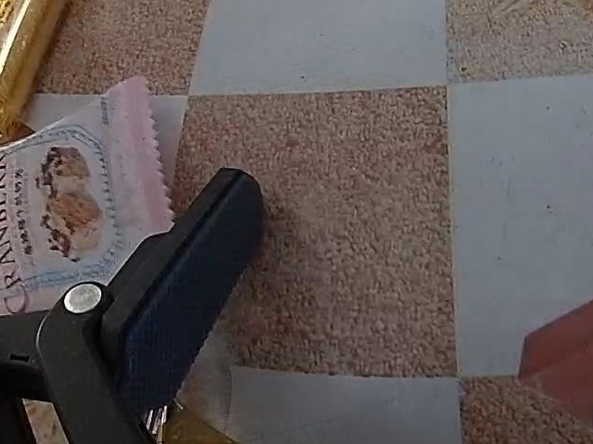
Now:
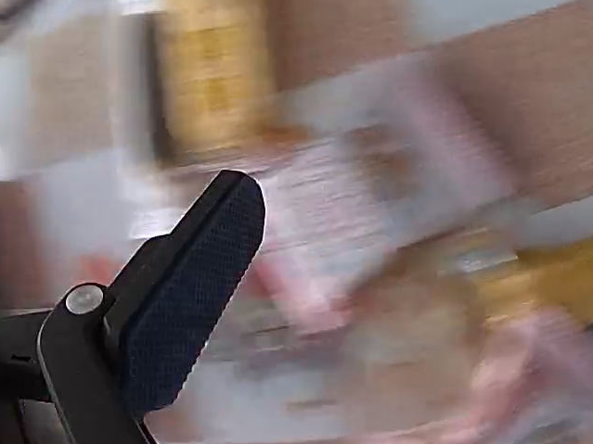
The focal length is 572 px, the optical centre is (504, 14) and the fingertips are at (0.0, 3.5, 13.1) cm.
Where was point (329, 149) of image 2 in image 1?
[21, 159]
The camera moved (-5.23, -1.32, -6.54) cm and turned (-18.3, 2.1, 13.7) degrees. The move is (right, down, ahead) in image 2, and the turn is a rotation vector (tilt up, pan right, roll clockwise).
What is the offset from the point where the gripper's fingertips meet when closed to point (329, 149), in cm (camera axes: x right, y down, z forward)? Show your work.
In image 1: (21, 159)
Lens distortion: too large to triangulate
Depth ≈ 18.4 cm
Right of the camera ≈ -5.9 cm
Down from the camera ≈ 4.6 cm
From the fingertips = (right, down, depth) - fingertips = (-5.9, 4.6, 18.4) - (0.0, 3.5, 13.1) = (-5.9, 1.1, 5.3) cm
Is that point where the fingertips would close? no
